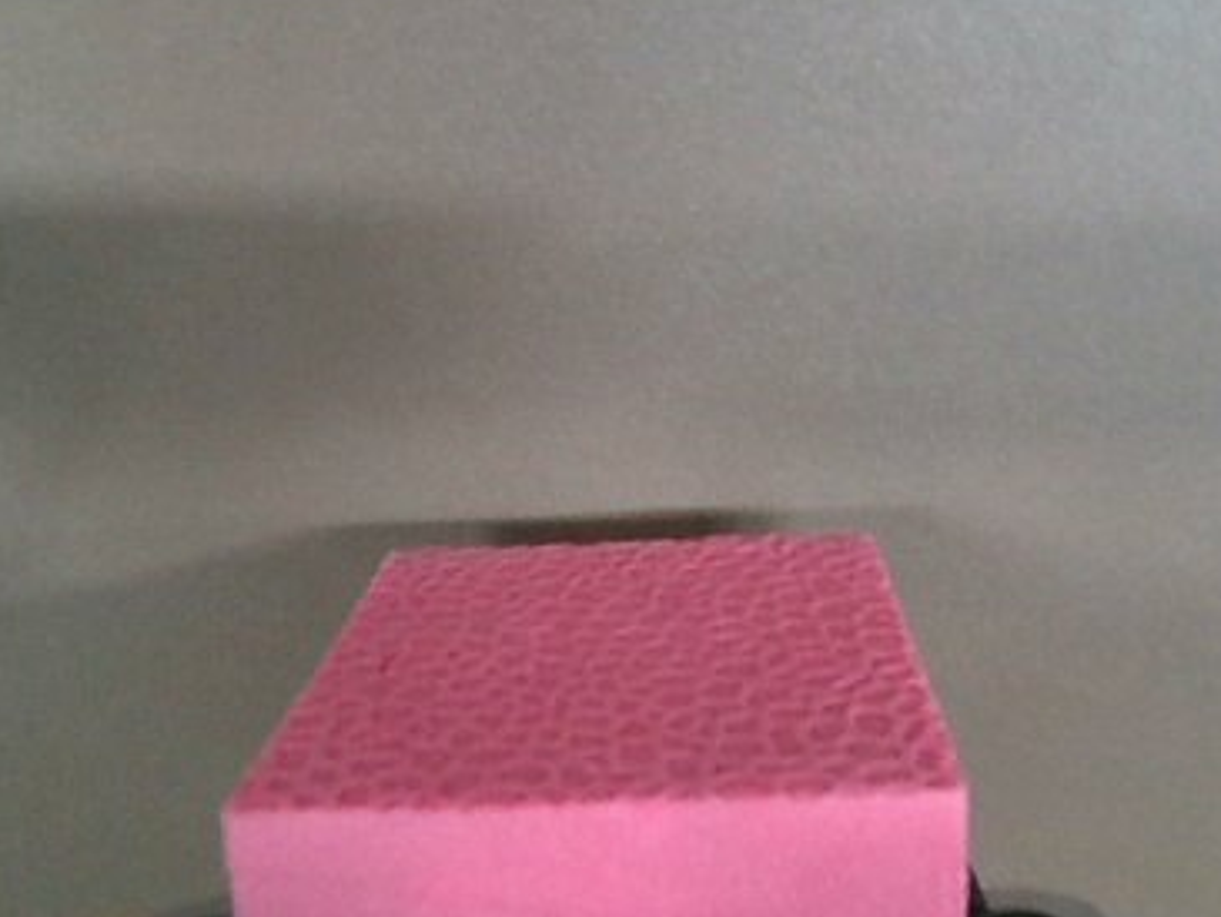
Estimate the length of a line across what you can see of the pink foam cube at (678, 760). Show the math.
Physical span ≈ 5.8 cm
Edges: (250, 775), (952, 751)
Span in pixels = √((952 - 250)² + (775 - 751)²) = 702 px
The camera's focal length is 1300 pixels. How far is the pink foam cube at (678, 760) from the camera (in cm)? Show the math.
Distance from the camera = focal length × physical span / span in pixels = 1300 × 5.8 / 702 = 10.7 cm
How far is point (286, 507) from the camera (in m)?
0.179
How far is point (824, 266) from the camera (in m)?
0.178
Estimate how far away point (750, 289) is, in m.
0.178
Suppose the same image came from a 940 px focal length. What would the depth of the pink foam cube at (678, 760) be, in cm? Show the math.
Distance from the camera = focal length × physical span / span in pixels = 940 × 5.8 / 702 = 7.8 cm
